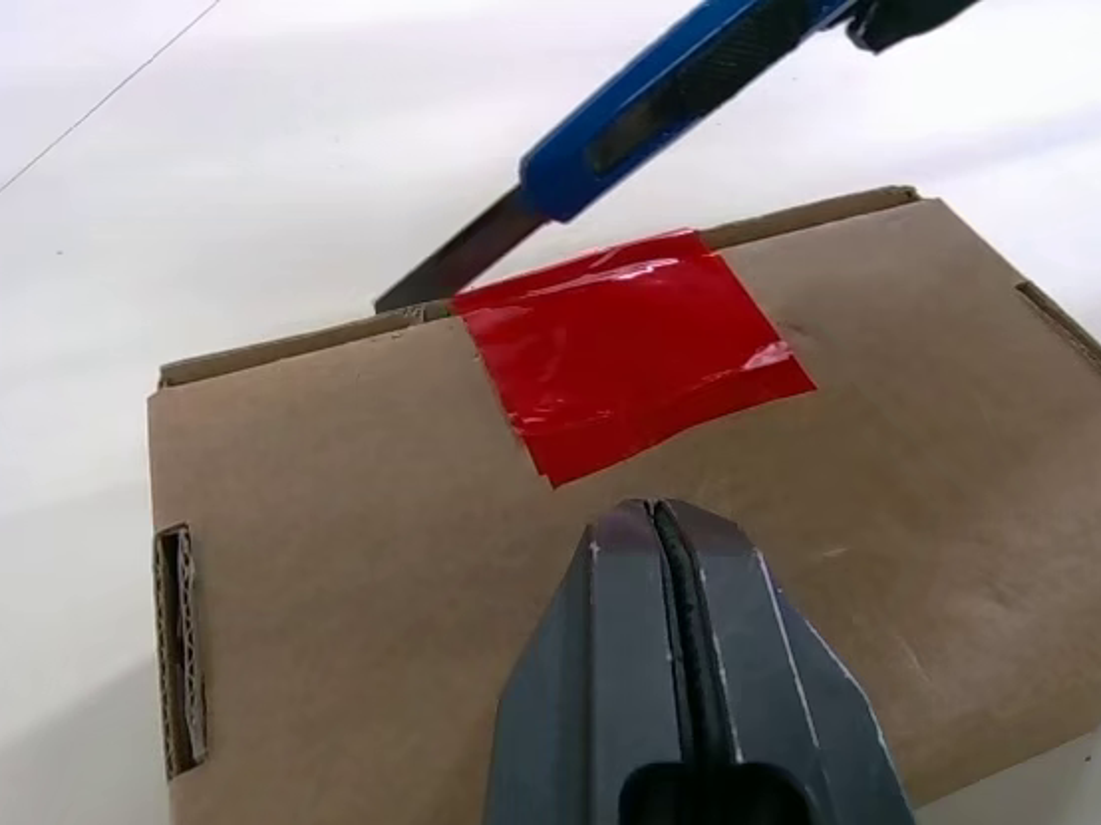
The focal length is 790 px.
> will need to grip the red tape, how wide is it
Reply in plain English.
Side to side, the width of the red tape is about 0.045 m.
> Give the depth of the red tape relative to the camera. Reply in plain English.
The distance between the lens and the red tape is 0.128 m.
